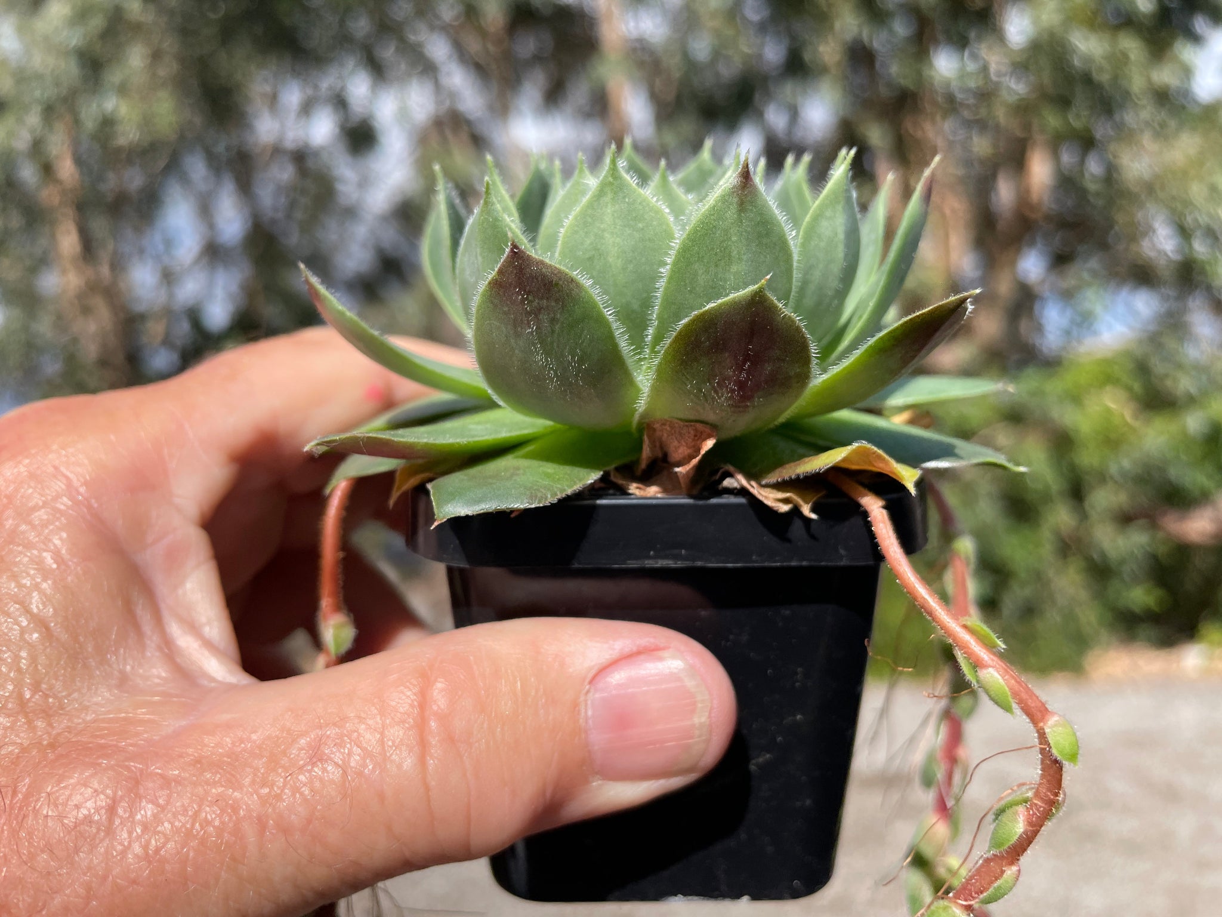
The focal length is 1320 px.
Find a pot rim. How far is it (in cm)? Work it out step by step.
Position in the image: (664, 531)
Edges: (407, 538), (924, 527)
Size in pixels = sqrt((924 - 407)^2 + (538 - 527)^2) = 517 px
Physical size: about 6.2 cm
Distance from the camera = focal length * physical size / size in pixels = 1320 * 6.2 / 517 = 15.8 cm
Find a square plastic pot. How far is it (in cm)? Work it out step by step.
Position in the image: (756, 639)
Edges: (632, 499), (782, 895)
Size in pixels = sqrt((782 - 632)^2 + (895 - 499)^2) = 423 px
Physical size: about 5.4 cm
Distance from the camera = focal length * physical size / size in pixels = 1320 * 5.4 / 423 = 16.9 cm
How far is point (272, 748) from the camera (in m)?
0.153
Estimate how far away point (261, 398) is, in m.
0.215
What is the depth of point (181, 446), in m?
0.200
